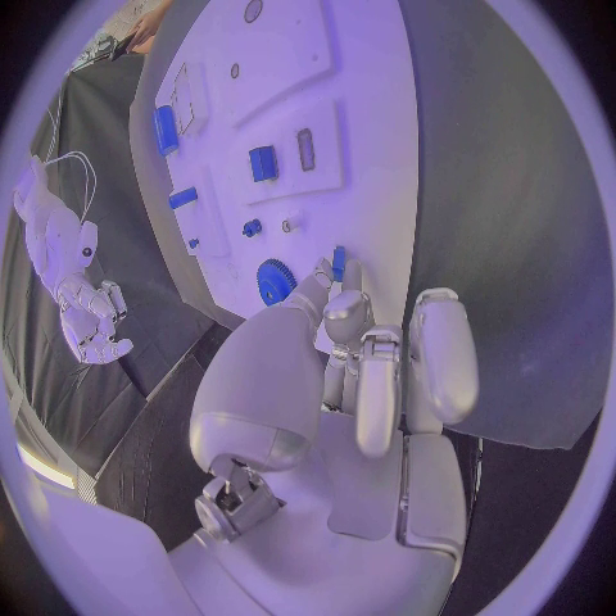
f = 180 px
[request] Determine whether the small blue peg at pixel 339,261 is located at a distance greater than 30 centimetres from the camera. (Y/N)
[reply] N.
[request] Need to know if the surface at 376,149 is further from the camera than the surface at 401,268. (Y/N)
[reply] N.
[request] depth from camera for the surface at 181,321
Use centimetres. Round it.
[reply] In camera coordinates, the surface at 181,321 has a depth of 113 centimetres.
[request] Tell me how far into the scene the surface at 451,250 sits, measured from the camera. Use centimetres. Round it.
[reply] The depth of the surface at 451,250 is 10 centimetres.
